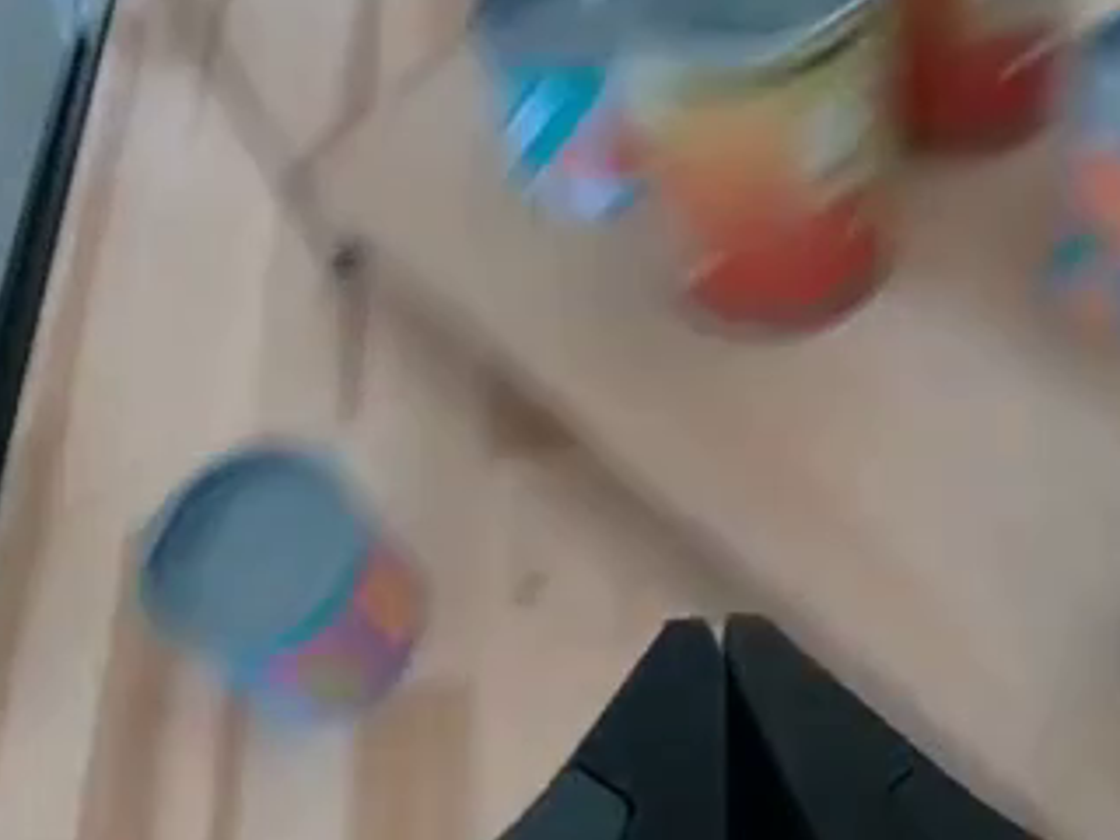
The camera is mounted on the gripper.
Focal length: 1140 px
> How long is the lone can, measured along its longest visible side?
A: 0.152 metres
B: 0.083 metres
B
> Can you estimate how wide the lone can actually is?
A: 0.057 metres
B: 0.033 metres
A
